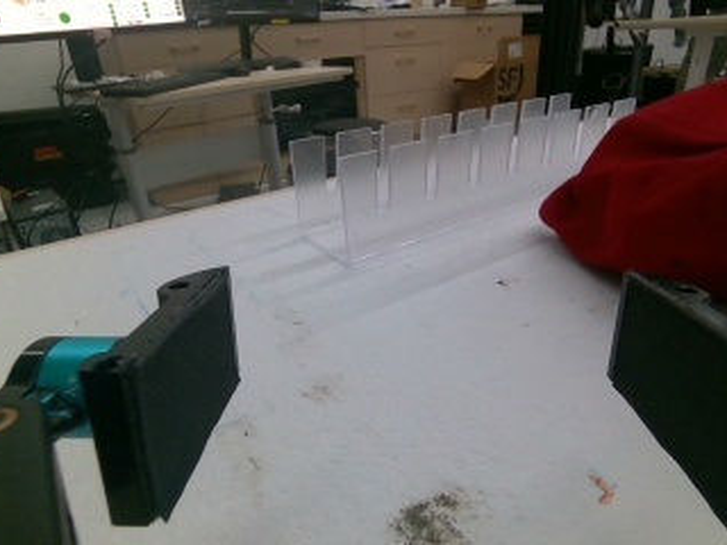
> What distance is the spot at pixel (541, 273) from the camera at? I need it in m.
0.288 m
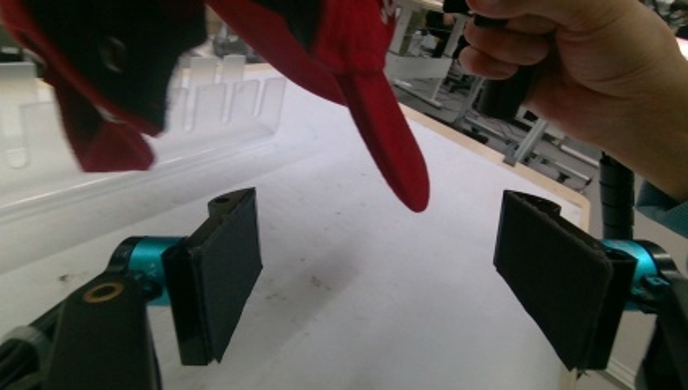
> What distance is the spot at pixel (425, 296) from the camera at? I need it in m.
0.264 m
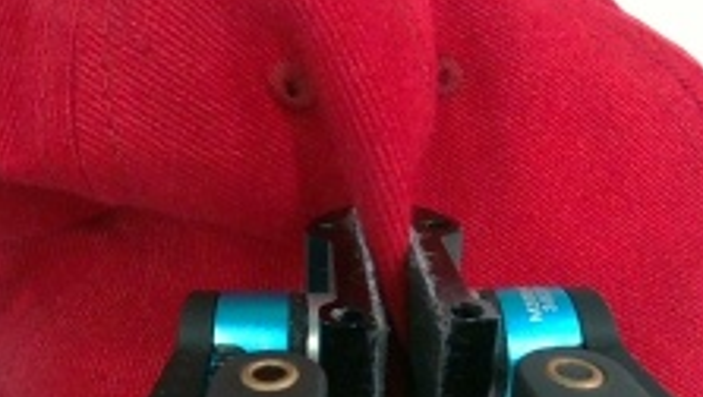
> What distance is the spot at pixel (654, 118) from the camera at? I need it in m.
0.113 m
